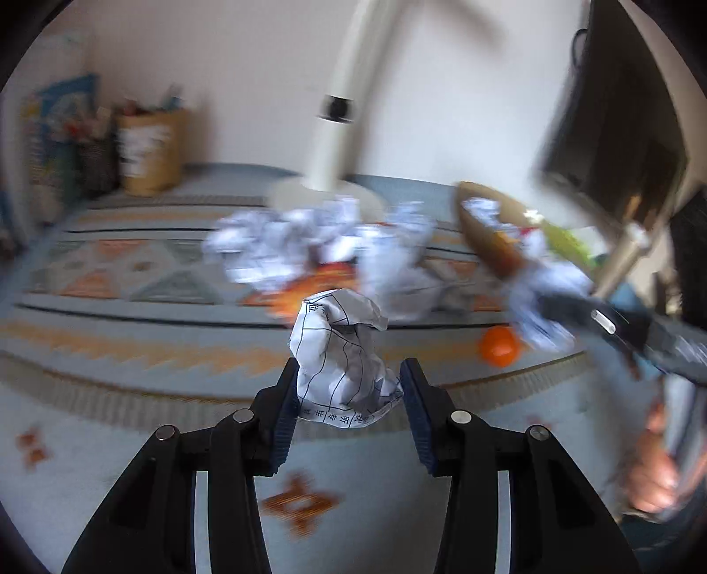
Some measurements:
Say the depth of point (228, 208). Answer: 30.5 centimeters.
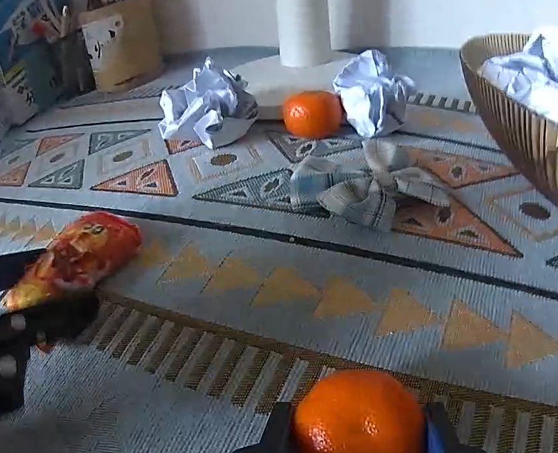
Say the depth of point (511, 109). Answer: 15.0 centimeters.
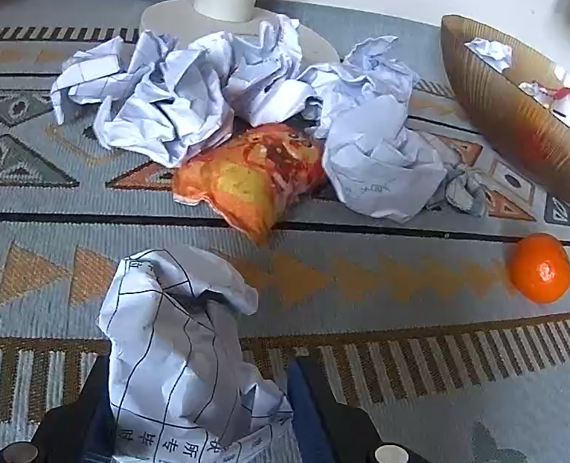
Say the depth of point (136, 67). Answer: 19.5 centimeters.
